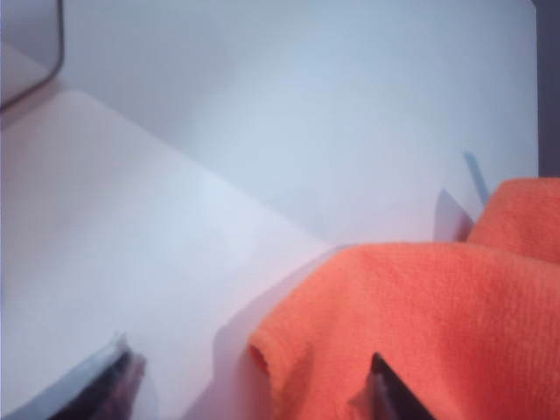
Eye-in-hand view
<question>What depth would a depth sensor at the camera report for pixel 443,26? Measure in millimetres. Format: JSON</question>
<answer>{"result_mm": 371}</answer>
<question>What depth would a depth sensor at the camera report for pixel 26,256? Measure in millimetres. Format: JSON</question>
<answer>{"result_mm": 100}</answer>
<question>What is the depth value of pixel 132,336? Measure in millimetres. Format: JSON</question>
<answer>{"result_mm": 110}</answer>
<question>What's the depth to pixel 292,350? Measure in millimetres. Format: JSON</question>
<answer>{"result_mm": 124}</answer>
